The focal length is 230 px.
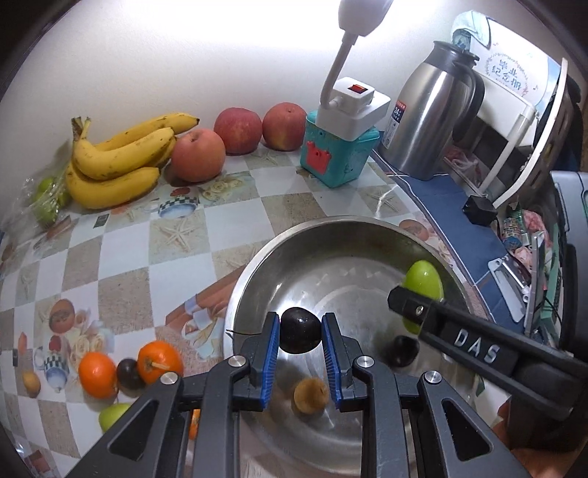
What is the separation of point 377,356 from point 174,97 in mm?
452

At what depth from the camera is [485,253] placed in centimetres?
29.0

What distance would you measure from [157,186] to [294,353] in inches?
10.94

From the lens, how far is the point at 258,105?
1.076 feet

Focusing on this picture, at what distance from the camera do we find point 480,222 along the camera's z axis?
1.066 feet

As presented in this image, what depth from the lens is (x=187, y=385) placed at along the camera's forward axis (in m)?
0.065

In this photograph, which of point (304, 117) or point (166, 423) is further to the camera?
point (304, 117)

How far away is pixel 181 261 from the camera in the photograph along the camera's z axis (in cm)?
20.1

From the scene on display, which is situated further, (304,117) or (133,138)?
(304,117)

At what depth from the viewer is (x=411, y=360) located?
6.51 inches

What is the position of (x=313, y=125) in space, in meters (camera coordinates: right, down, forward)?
(0.019, -0.164, 0.244)

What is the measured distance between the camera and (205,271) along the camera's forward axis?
200 millimetres

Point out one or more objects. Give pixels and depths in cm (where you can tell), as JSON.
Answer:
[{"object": "steel kettle", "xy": [430, 121], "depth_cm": 28.5}, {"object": "steel bowl", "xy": [257, 265], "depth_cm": 17.6}, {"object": "green mango", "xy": [112, 416]}, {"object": "small brown fruit", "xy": [311, 396], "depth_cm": 13.9}, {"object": "dark plum", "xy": [300, 335], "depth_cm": 12.1}]

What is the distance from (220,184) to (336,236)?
0.535ft

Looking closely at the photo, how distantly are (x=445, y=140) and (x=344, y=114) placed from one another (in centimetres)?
25.8

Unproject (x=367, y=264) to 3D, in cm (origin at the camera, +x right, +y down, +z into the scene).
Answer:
(7.3, 0.6, 23.1)

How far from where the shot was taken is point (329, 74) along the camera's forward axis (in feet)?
0.414

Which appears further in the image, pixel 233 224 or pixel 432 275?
pixel 233 224
